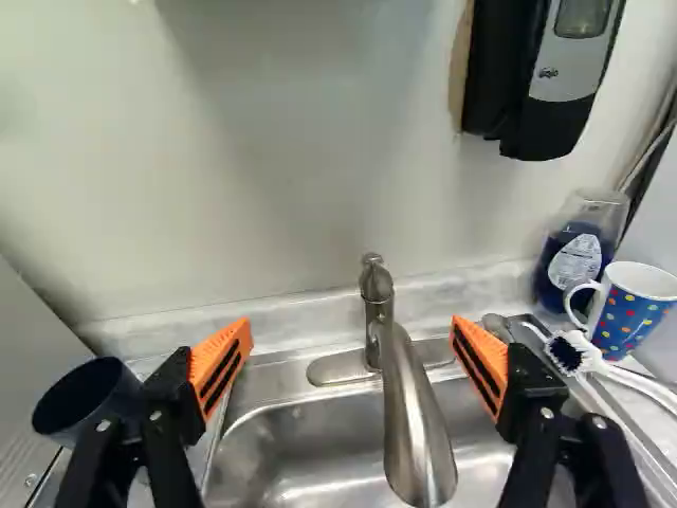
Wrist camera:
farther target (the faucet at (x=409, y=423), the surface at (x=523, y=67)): The surface at (x=523, y=67).
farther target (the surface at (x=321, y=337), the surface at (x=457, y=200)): The surface at (x=321, y=337).
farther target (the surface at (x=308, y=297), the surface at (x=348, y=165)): The surface at (x=308, y=297).
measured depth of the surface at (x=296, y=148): 34.4cm.
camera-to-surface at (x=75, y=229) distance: 37.2cm.
